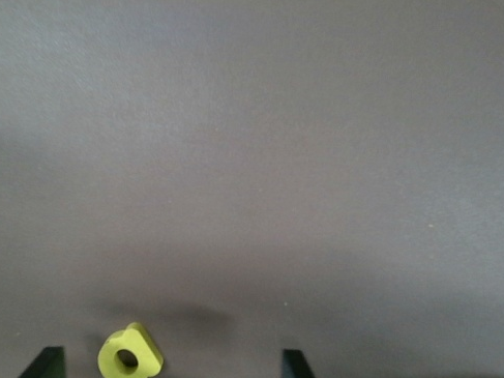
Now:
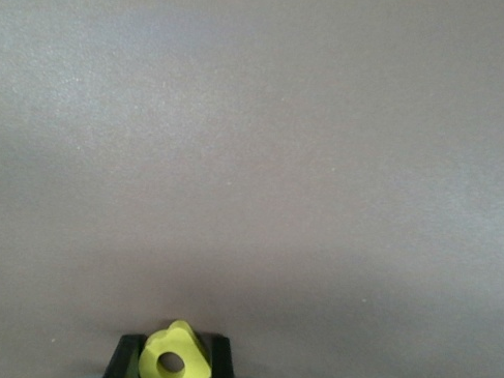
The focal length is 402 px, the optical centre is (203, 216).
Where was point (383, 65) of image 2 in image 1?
[304, 100]
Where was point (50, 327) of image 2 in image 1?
[14, 322]
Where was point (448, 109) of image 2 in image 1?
[360, 139]
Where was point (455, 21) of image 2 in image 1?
[367, 63]
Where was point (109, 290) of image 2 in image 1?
[65, 291]
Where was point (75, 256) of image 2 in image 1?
[36, 261]
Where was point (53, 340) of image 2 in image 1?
[17, 333]
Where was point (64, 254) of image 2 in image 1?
[27, 259]
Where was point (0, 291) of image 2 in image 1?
out of view
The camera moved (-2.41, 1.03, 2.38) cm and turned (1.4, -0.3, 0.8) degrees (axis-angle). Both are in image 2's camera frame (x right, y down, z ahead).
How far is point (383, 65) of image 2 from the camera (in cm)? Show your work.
In image 1: (304, 100)
Lens distortion: small
With the camera's turn undone = (304, 100) rotated by (-1.4, 0.3, -0.8) degrees = (304, 109)
Parallax in x = 304 - 383 = -79 px
Pixels from centre = 304 - 203 = 101 px
Depth = (focal length · move right - pixels from centre · move ahead) / parallax = (402 · (-2.41) - 101 · 2.38) / (-79) = (-968.82 - 240.38) / (-79) = -1209.2 / (-79) = 15.3 cm
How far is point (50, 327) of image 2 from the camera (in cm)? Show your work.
In image 1: (14, 322)
Lens distortion: small
With the camera's turn undone = (14, 322) rotated by (-1.4, 0.3, -0.8) degrees = (17, 335)
Parallax in x = 17 - 50 = -33 px
Pixels from centre = 17 - 203 = -186 px
Depth = (focal length · move right - pixels from centre · move ahead) / parallax = (402 · (-2.41) - (-186) · 2.38) / (-33) = (-968.82 - (-442.68)) / (-33) = -526.14 / (-33) = 15.9 cm
